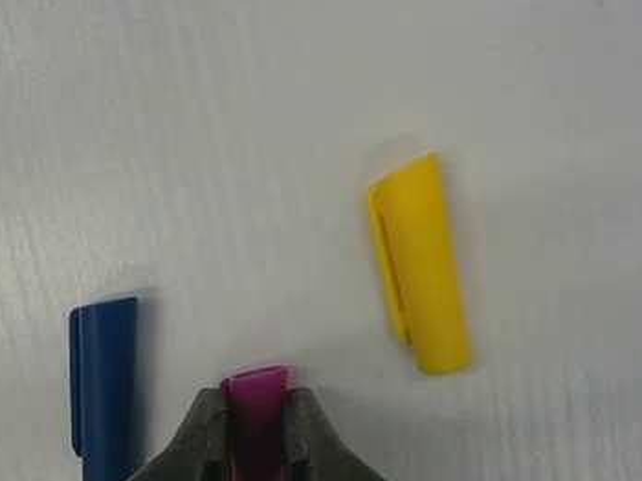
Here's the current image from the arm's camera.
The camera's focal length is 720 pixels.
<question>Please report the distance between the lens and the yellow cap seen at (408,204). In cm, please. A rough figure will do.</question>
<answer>13 cm</answer>
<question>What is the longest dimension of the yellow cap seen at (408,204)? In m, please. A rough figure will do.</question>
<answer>0.04 m</answer>
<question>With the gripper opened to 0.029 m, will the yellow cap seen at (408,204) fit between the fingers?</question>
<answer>Yep</answer>
